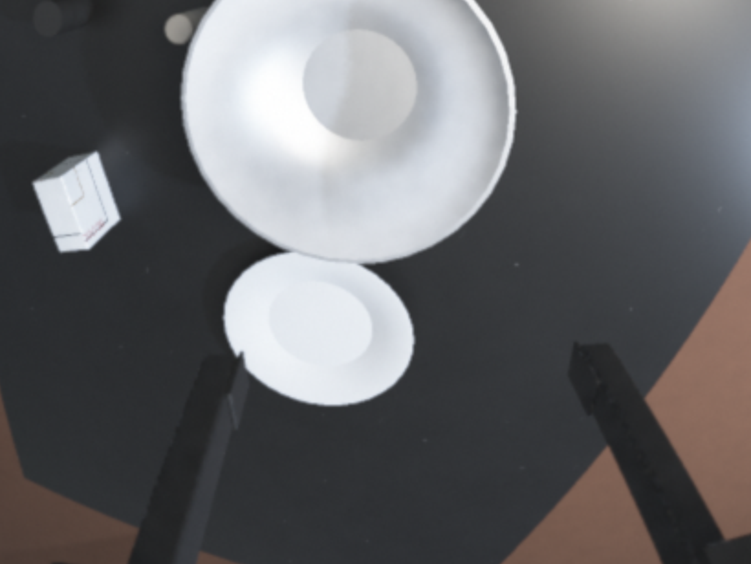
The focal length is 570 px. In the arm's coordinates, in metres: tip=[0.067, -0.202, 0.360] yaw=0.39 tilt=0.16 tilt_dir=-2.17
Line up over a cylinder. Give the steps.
Cylinder: at (184, 24)
Going straight down, the gripper lands at: (433, 92)
Offset right in the picture ≈ -0.157 m
Offset up in the picture ≈ 0.057 m
Picture right, in the arm's axes = (cos(yaw), sin(yaw)) = (cos(0.39), sin(0.39)) = (0.925, 0.380)
Picture up, in the arm's axes = (-sin(yaw), cos(yaw)) = (-0.380, 0.925)
Move = offset right * picture right + offset up * picture up = -0.157 * (0.925, 0.380) + 0.057 * (-0.380, 0.925) = (-0.167, -0.007) m
New position = tip + move = (0.067, -0.202) + (-0.167, -0.007) = (-0.100, -0.209) m
Length of the move = sqrt((-0.167)^2 + (-0.007)^2) = 0.167 m
Lined up already (within 0.02 m)? 0.167 >= 0.02, so no
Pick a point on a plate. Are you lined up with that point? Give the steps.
Plate: at (319, 328)
Going straight down, the gripper lands at: (433, 92)
Offset right in the picture ≈ -0.092 m
Offset up in the picture ≈ -0.210 m
Picture right, in the arm's axes = (cos(yaw), sin(yaw)) = (cos(0.39), sin(0.39)) = (0.925, 0.380)
Picture up, in the arm's axes = (-sin(yaw), cos(yaw)) = (-0.380, 0.925)
Move = offset right * picture right + offset up * picture up = -0.092 * (0.925, 0.380) + (-0.210) * (-0.380, 0.925) = (-0.005, -0.229) m
New position = tip + move = (0.067, -0.202) + (-0.005, -0.229) = (0.062, -0.431) m
Length of the move = sqrt((-0.005)^2 + (-0.229)^2) = 0.229 m
Lined up (within 0.02 m)? 0.229 >= 0.02, so no
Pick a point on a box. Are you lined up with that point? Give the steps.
Box: at (77, 202)
Going straight down, the gripper lands at: (433, 92)
Offset right in the picture ≈ -0.273 m
Offset up in the picture ≈ -0.073 m
Picture right, in the arm's axes = (cos(yaw), sin(yaw)) = (cos(0.39), sin(0.39)) = (0.925, 0.380)
Picture up, in the arm's axes = (-sin(yaw), cos(yaw)) = (-0.380, 0.925)
Move = offset right * picture right + offset up * picture up = -0.273 * (0.925, 0.380) + (-0.073) * (-0.380, 0.925) = (-0.225, -0.171) m
New position = tip + move = (0.067, -0.202) + (-0.225, -0.171) = (-0.158, -0.373) m
Length of the move = sqrt((-0.225)^2 + (-0.171)^2) = 0.283 m
Lined up (within 0.02 m)? 0.283 >= 0.02, so no
